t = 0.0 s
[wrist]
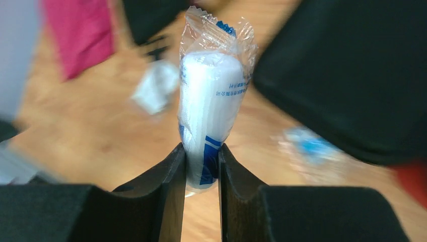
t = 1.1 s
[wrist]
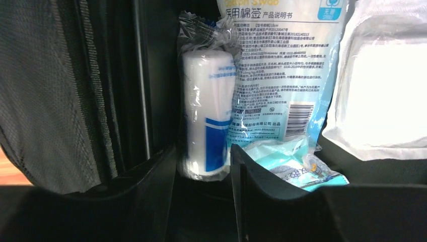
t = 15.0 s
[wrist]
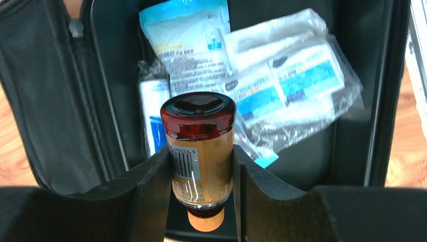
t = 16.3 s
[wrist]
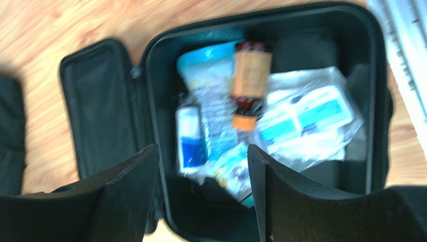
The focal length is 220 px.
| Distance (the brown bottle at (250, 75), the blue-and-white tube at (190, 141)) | 4 inches |
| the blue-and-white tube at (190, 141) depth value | 11 inches |
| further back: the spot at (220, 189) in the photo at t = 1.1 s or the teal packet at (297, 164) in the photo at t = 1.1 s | The spot at (220, 189) in the photo at t = 1.1 s |
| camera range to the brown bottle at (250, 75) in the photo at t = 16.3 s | 9 inches |
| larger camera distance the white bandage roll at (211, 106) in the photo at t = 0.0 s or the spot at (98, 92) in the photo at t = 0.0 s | The spot at (98, 92) in the photo at t = 0.0 s |
